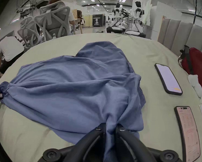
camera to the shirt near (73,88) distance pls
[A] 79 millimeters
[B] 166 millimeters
[B] 166 millimeters
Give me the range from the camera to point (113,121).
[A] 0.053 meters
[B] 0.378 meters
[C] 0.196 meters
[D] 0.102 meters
[D] 0.102 meters
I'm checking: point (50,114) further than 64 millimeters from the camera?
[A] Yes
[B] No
[A] Yes
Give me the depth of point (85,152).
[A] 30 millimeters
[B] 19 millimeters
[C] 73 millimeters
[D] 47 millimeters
[D] 47 millimeters
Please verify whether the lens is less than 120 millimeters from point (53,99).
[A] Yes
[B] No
[B] No
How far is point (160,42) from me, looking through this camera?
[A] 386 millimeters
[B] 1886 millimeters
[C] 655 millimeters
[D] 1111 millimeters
[C] 655 millimeters
